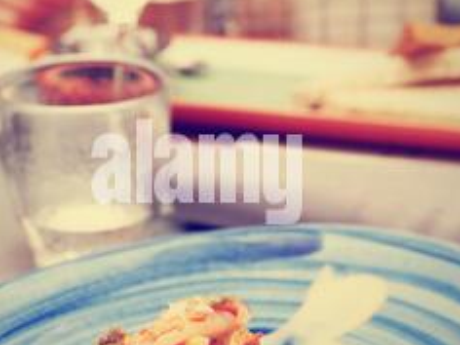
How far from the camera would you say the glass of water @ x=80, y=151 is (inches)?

Roughly 33.7in from the viewpoint.

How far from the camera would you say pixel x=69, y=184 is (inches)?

Roughly 34.4in from the viewpoint.

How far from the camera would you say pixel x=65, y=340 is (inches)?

Roughly 31.0in from the viewpoint.

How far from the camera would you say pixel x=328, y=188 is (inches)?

Roughly 36.3in from the viewpoint.

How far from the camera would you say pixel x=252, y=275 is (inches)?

Roughly 32.5in from the viewpoint.

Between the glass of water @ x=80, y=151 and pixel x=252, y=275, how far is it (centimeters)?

It's about 10.2cm.

